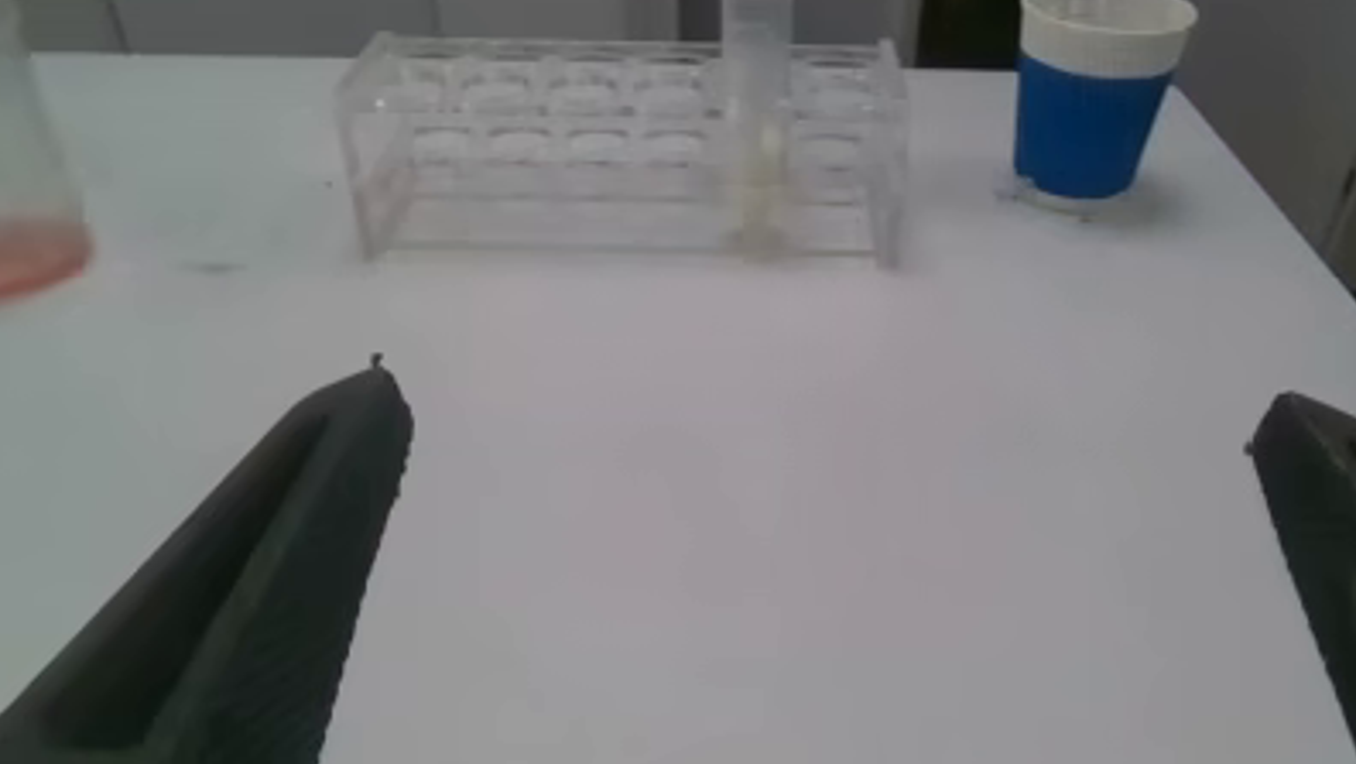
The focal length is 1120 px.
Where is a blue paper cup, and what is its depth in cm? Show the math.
Position in the image: (1100, 29)
Endpoints: (1021, 90), (1161, 97)
Size in pixels = sqrt((1161 - 1021)^2 + (97 - 90)^2) = 140 px
Actual size: about 6.2 cm
Distance from the camera = focal length * actual size / size in pixels = 1120 * 6.2 / 140 = 49.6 cm
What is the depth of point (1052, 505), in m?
0.372
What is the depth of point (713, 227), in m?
0.504
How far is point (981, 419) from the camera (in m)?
0.409
